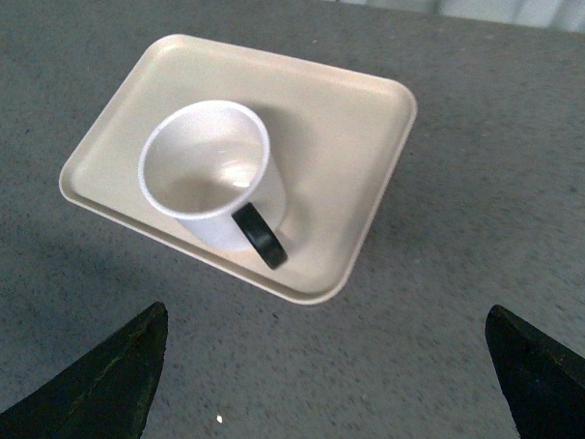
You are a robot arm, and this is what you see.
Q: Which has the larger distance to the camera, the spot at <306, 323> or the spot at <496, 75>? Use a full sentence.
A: In this photo, of the spot at <306, 323> and the spot at <496, 75>, the more distant one is the spot at <496, 75>.
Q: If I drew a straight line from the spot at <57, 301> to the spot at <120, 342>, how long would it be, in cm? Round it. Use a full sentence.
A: Measured in 3D, the distance from the spot at <57, 301> to the spot at <120, 342> is 31 centimetres.
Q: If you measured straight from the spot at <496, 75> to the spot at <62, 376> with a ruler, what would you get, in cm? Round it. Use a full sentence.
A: The distance from the spot at <496, 75> to the spot at <62, 376> is 40 centimetres.
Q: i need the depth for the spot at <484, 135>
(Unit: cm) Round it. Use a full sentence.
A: The spot at <484, 135> sits 33 centimetres from the camera.
